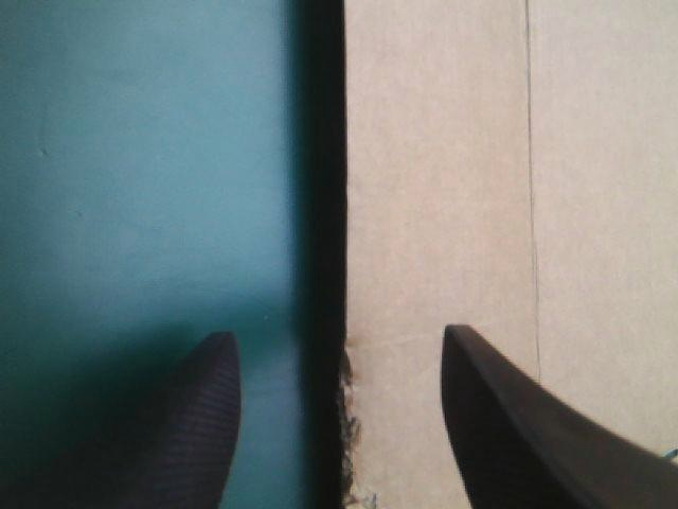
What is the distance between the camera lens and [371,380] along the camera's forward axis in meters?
0.16

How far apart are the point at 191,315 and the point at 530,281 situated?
12.9cm

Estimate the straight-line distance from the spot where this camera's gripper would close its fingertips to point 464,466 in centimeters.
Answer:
3.3

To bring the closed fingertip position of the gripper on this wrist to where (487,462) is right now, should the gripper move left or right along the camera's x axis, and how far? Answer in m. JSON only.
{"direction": "right", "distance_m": 0.024}

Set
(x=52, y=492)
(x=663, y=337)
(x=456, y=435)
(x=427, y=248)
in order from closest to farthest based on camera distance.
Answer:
(x=52, y=492) → (x=456, y=435) → (x=427, y=248) → (x=663, y=337)

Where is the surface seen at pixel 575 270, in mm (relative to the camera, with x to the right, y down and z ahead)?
(98, 18, 216)

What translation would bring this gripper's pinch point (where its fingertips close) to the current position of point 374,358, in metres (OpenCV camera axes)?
(0.010, 0.008, 0.038)

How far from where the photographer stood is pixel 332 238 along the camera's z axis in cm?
15.2

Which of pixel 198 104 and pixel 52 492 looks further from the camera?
pixel 198 104

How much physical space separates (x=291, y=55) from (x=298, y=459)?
0.11 metres

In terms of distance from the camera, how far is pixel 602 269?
0.23 metres

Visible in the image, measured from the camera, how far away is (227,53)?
0.14 m

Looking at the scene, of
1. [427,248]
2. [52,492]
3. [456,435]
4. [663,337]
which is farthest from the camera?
[663,337]

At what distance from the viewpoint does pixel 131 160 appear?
4.82 inches

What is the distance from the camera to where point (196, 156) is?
0.13m

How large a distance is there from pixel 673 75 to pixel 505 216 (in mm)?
143

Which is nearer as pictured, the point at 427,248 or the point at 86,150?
the point at 86,150

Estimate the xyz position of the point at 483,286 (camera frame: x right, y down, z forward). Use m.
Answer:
(0.052, 0.021, 0.185)

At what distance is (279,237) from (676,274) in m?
0.22

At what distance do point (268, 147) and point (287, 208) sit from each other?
17 mm

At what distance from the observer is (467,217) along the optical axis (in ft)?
0.59

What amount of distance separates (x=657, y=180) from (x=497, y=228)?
11.7 centimetres

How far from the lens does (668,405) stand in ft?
0.84

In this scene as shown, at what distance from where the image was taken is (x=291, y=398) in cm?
14.4

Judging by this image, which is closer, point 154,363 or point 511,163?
point 154,363

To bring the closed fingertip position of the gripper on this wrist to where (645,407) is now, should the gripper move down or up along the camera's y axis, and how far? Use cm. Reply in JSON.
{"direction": "down", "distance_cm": 5.1}

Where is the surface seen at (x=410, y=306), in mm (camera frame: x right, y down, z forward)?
(24, 25, 166)
